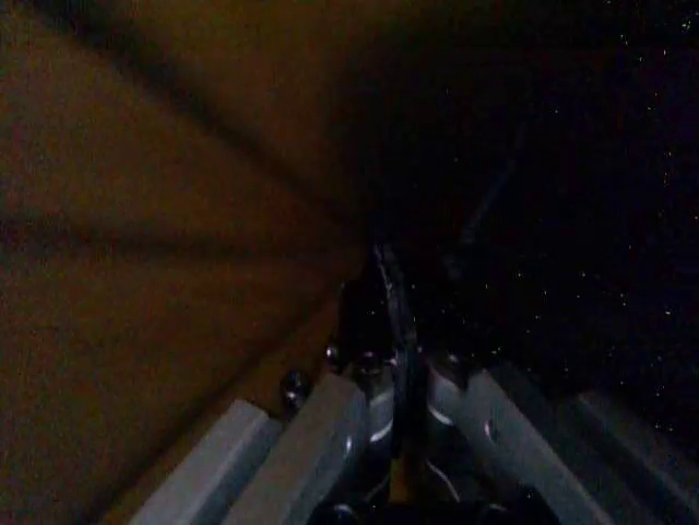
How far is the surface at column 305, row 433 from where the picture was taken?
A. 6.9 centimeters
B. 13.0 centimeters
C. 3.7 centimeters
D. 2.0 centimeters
A. 6.9 centimeters
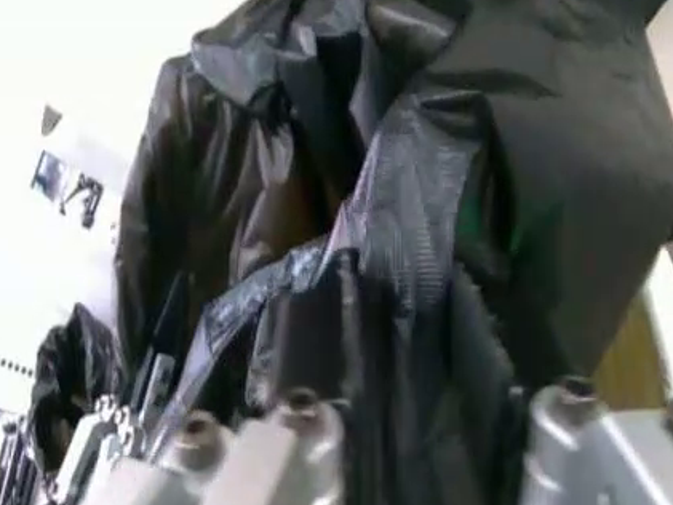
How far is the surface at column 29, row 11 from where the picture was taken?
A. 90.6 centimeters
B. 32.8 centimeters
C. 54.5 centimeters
C. 54.5 centimeters
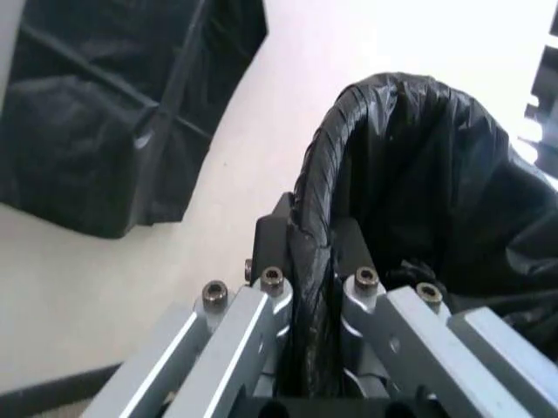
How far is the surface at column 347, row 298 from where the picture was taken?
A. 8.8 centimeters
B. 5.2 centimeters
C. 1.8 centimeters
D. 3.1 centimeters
A. 8.8 centimeters
